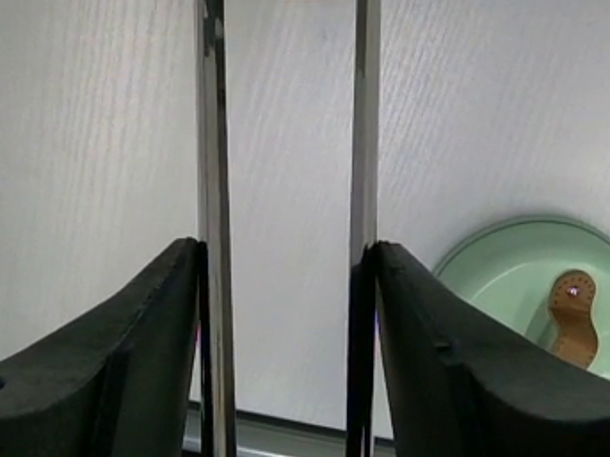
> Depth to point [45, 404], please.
64 mm.
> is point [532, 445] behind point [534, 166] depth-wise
No.
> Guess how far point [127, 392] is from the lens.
87 mm.
